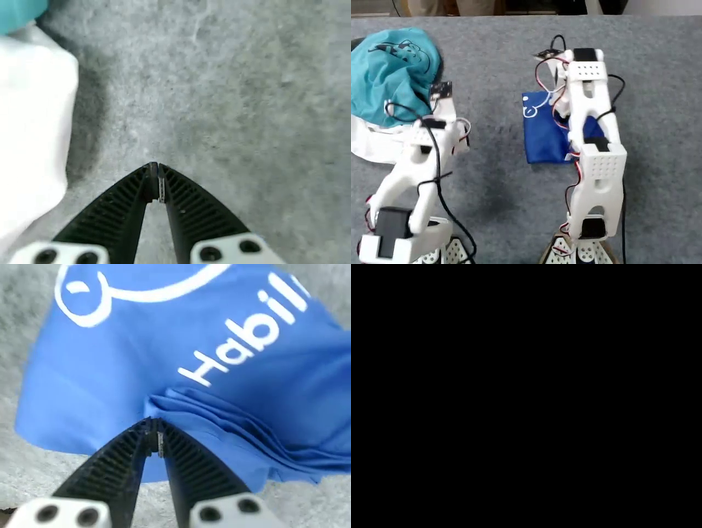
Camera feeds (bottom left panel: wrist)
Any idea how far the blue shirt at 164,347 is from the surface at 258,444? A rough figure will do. 8 cm
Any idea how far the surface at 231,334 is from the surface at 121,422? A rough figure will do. 8 cm
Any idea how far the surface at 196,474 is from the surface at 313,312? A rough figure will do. 9 cm
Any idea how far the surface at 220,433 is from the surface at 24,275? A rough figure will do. 14 cm
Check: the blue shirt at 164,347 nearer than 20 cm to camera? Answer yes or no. yes
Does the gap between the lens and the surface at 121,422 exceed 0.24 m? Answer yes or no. no
